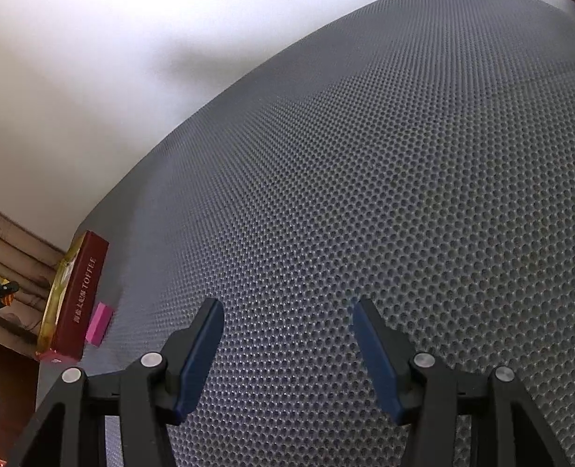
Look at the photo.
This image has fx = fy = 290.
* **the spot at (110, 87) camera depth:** 44.1 cm
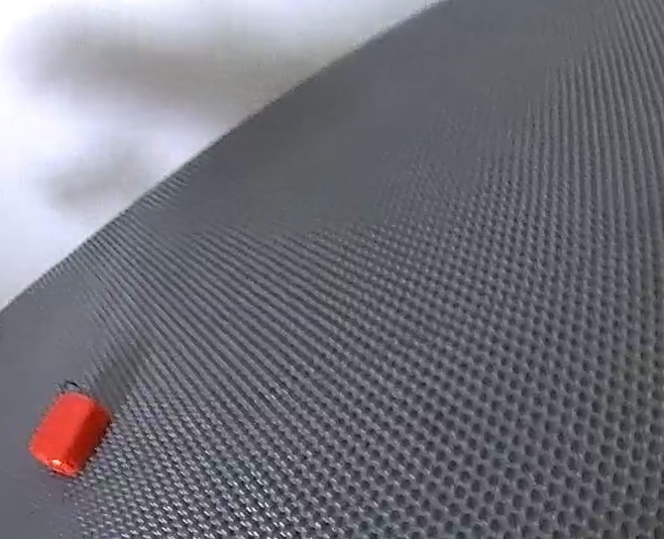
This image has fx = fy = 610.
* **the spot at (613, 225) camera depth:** 22.4 cm
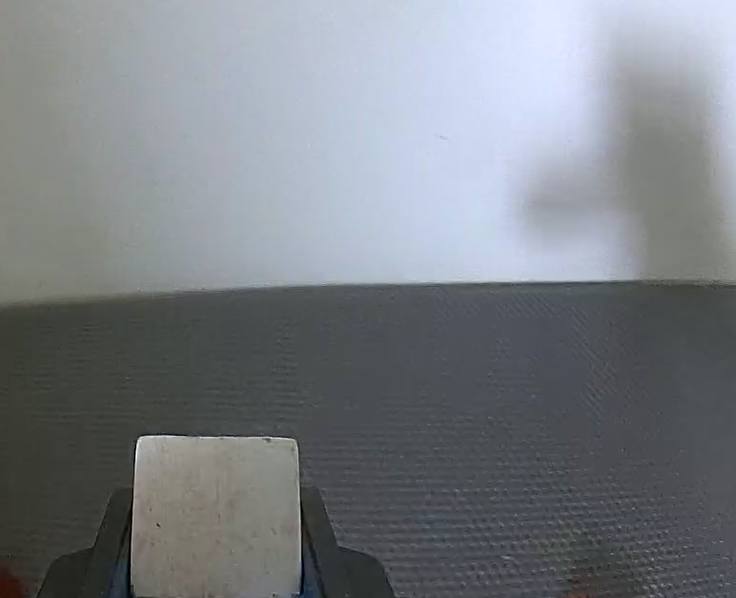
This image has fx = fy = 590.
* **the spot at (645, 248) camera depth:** 52.5 cm
